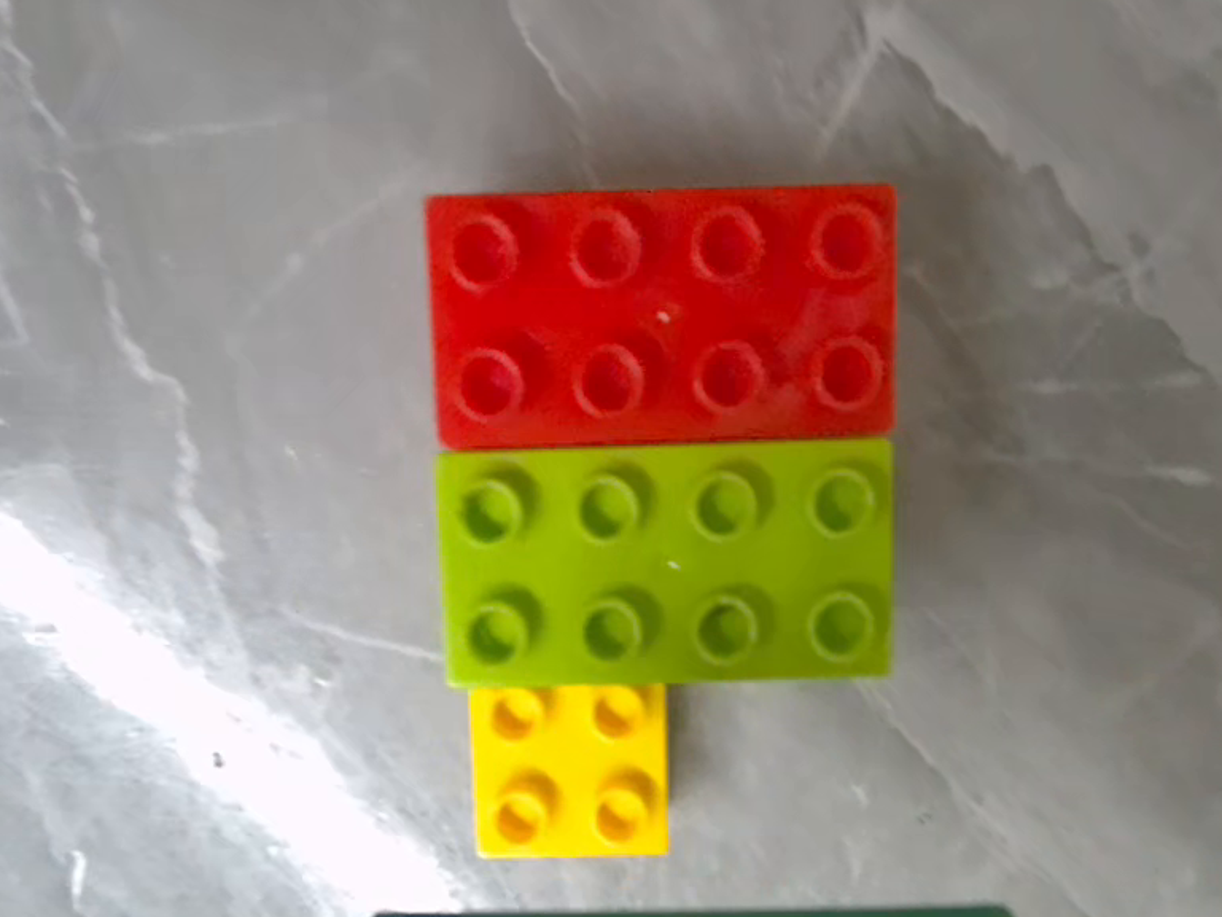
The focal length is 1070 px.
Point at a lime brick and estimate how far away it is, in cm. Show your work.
Position in the image: (691, 558)
Endpoints: (443, 571), (891, 556)
Span in the image = √((891 - 443)² + (571 - 556)²) = 448 px
Actual span ≈ 6.3 cm
Distance = focal length · actual span / span in the image = 1070 · 6.3 / 448 = 15.0 cm
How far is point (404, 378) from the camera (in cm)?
18.6
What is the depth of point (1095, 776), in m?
0.194
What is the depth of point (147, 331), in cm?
18.5
